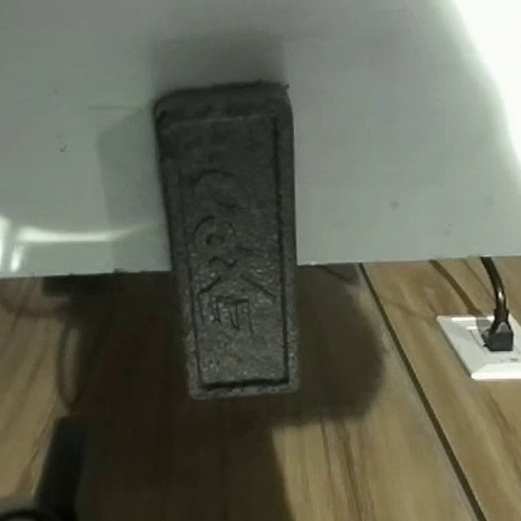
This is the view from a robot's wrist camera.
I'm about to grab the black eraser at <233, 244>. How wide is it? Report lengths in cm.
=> Approximately 4.7 cm.
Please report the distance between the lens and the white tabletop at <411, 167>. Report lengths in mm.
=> Approximately 323 mm.
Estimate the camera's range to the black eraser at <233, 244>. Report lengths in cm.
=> Approximately 30.7 cm.
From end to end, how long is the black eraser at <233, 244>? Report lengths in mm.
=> Approximately 120 mm.
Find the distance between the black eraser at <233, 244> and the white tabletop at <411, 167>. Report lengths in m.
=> Approximately 0.080 m.
